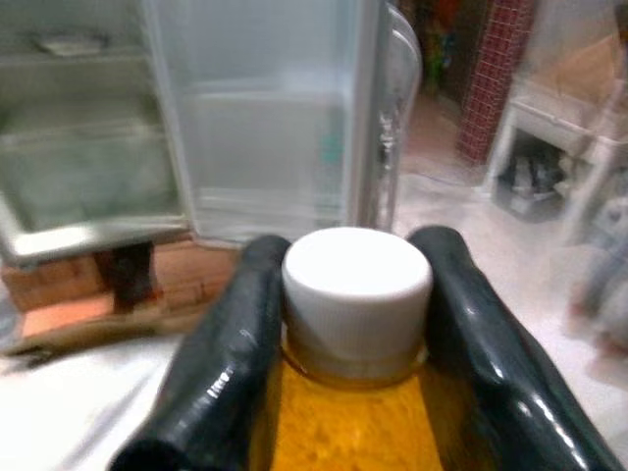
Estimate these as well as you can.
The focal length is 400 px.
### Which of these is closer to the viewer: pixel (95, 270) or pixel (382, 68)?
Pixel (382, 68)

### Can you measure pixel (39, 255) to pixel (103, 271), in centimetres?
About 16.0 centimeters

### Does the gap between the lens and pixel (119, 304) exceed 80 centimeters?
Yes

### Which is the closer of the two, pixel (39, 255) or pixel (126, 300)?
Pixel (39, 255)

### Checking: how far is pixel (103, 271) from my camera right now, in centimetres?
About 105.8 centimeters

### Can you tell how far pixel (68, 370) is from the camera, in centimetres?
About 94.7 centimeters

